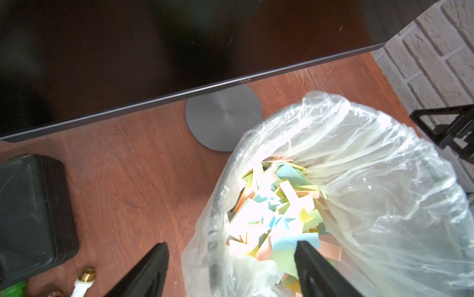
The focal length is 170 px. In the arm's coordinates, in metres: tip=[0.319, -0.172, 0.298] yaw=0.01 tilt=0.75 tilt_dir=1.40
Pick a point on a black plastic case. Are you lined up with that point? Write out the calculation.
Black plastic case: at (38, 234)
Spot straight below the gripper: (212, 211)
Offset right in the picture ≈ -0.273 m
Offset up in the picture ≈ -0.024 m
Picture right, in the arm's axes = (cos(yaw), sin(yaw)) = (cos(0.01), sin(0.01)) = (1.000, 0.010)
Picture up, in the arm's axes = (-sin(yaw), cos(yaw)) = (-0.010, 1.000)
Move = offset right × picture right + offset up × picture up = -0.273 × (1.000, 0.010) + (-0.024) × (-0.010, 1.000) = (-0.273, -0.027) m
New position = tip + move = (0.319, -0.172) + (-0.273, -0.027) = (0.046, -0.199) m
Distance to move = √((-0.273)² + (-0.027)²) = 0.274 m
Lined up (within 0.02 m)? 0.274 ≥ 0.02, so no
